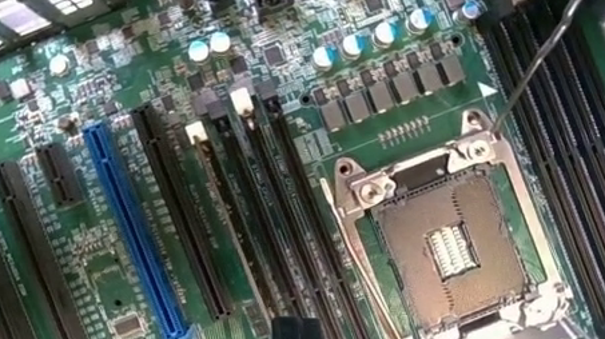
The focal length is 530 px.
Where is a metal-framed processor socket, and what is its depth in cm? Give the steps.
Position in the image: (452, 247)
Edges: (362, 277), (535, 206)
Size in the image = sqrt((535 - 362)**2 + (277 - 206)**2) = 187 px
Physical size ~ 7.7 cm
Distance from the camera = focal length * physical size / size in the image = 530 * 7.7 / 187 = 21.8 cm
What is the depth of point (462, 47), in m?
0.215
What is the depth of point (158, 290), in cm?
20.7
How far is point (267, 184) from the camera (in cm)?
21.1
